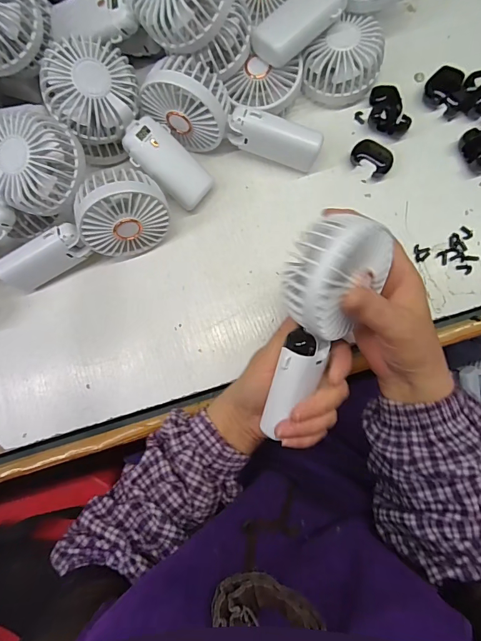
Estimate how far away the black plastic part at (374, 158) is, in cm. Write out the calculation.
Edge pixels: (353, 146), (390, 169)
Actual span: about 4.5 cm
Apparent span = sqrt((390 - 353)^2 + (169 - 146)^2) = 44 px
Focal length: about 380 px
Depth = focal length * actual span / apparent span = 380 * 4.5 / 44 = 38.9 cm
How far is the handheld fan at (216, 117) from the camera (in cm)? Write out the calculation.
Edge pixels: (146, 75), (308, 172)
Actual span: about 18.9 cm
Apparent span = sqrt((308 - 146)^2 + (172 - 75)^2) = 189 px
Depth = focal length * actual span / apparent span = 380 * 18.9 / 189 = 38.0 cm
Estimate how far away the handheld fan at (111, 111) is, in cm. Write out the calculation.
Edge pixels: (46, 49), (210, 190)
Actual span: about 21.1 cm
Apparent span = sqrt((210 - 46)^2 + (190 - 49)^2) = 216 px
Depth = focal length * actual span / apparent span = 380 * 21.1 / 216 = 37.1 cm
